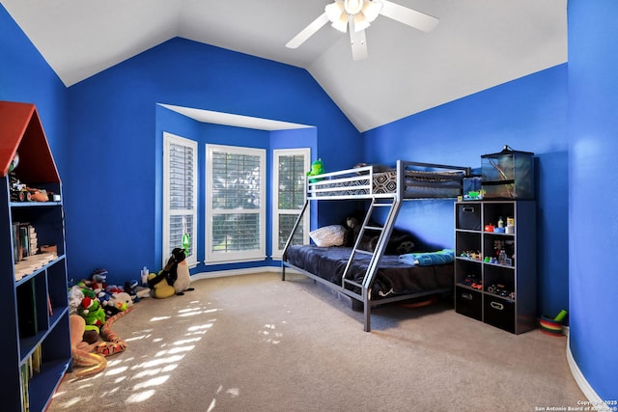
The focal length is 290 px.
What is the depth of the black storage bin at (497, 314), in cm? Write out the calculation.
Edge pixels: (484, 295), (514, 332)
True span ≈ 43.0 cm
Span in the image = √((514 - 484)² + (332 - 295)²) = 48 px
Depth = focal length × true span / span in the image = 290 × 43.0 / 48 = 259.8 cm
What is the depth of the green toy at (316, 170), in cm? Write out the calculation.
Edge pixels: (315, 159), (315, 182)
True span ≈ 33.3 cm
Span in the image = 182 - 159 = 23 px
Depth = focal length × true span / span in the image = 290 × 33.3 / 23 = 419.9 cm
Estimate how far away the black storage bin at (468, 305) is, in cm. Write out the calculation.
Edge pixels: (456, 287), (481, 320)
True span ≈ 42.1 cm
Span in the image = √((481 - 456)² + (320 - 287)²) = 41 px
Depth = focal length × true span / span in the image = 290 × 42.1 / 41 = 297.8 cm
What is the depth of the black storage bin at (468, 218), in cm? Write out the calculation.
Edge pixels: (468, 203), (468, 229)
True span ≈ 27.3 cm
Span in the image = 229 - 203 = 26 px
Depth = focal length × true span / span in the image = 290 × 27.3 / 26 = 304.5 cm
